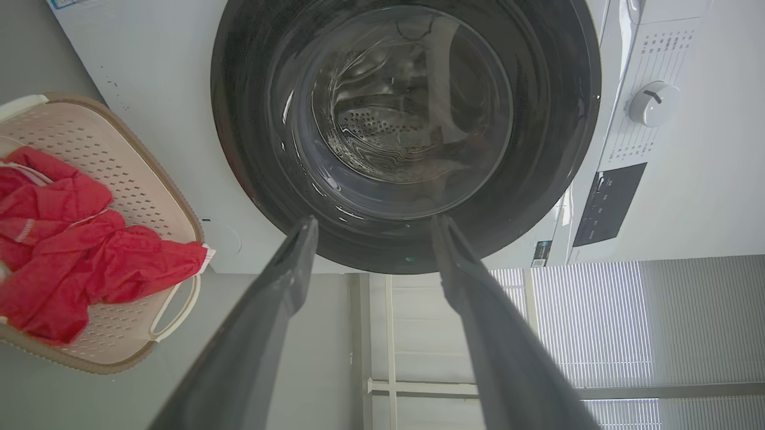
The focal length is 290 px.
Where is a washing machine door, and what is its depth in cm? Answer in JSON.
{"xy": [550, 138], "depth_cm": 37.3}
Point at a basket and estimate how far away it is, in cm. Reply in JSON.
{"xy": [149, 180], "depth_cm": 41.7}
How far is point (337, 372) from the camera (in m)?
1.447
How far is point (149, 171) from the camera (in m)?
0.407
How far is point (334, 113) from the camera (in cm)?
46.6
